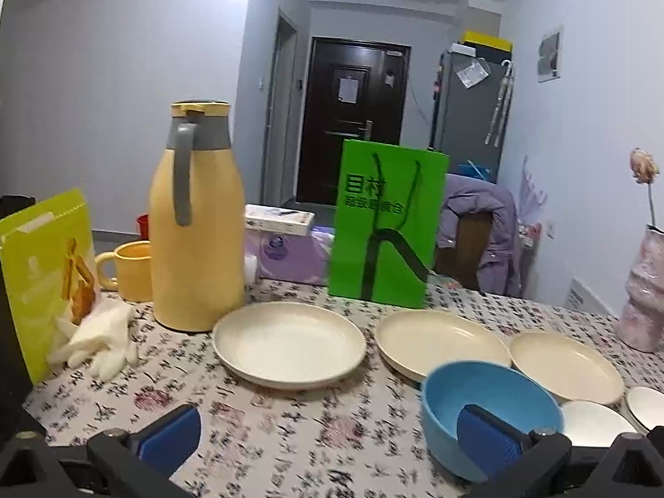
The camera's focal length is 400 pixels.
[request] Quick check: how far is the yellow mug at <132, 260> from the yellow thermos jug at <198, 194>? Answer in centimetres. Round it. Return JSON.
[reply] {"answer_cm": 19}
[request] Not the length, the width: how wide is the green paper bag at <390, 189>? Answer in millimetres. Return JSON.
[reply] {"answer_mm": 168}
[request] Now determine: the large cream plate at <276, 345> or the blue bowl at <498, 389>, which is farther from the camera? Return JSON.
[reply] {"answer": "large cream plate"}
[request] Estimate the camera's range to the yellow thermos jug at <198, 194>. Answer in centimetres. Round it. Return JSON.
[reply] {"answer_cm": 47}
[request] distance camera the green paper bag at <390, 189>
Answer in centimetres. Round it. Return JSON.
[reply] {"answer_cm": 62}
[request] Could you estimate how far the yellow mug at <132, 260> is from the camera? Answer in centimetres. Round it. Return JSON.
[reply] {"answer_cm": 58}
